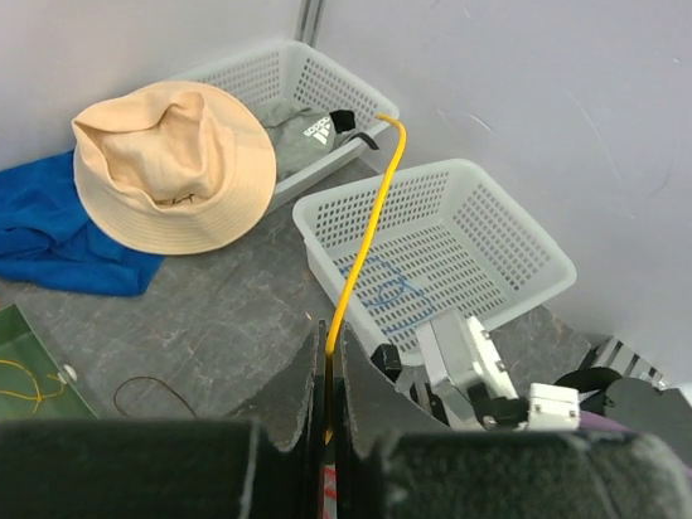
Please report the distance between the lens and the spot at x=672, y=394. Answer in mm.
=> 251
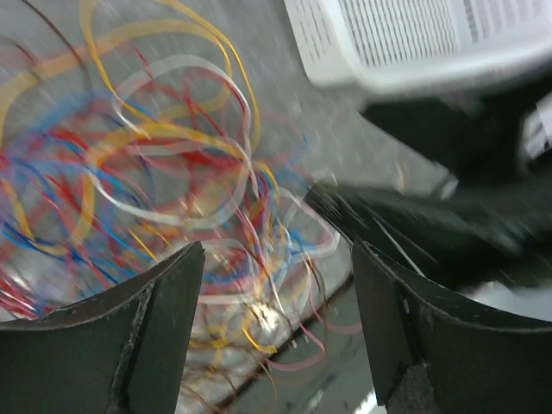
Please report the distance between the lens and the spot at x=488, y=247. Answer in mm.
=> 129
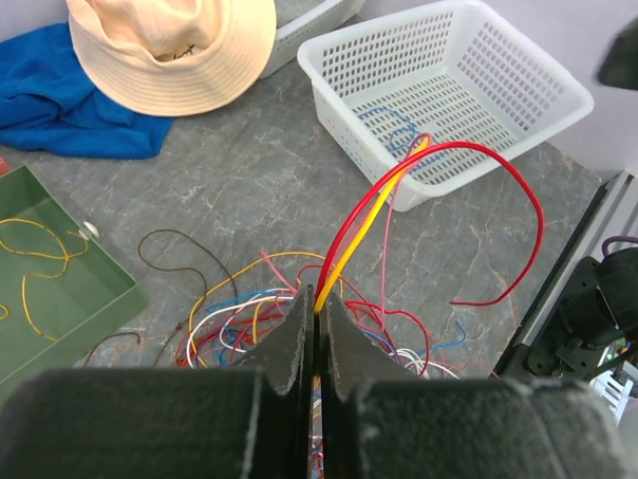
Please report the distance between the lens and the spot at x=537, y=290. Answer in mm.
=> 519
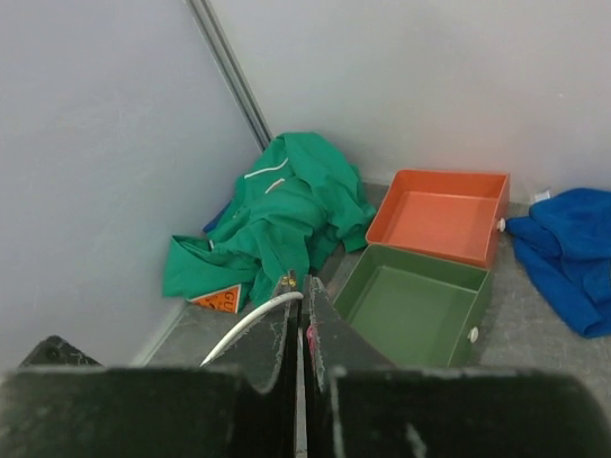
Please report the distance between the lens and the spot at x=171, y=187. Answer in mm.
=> 870
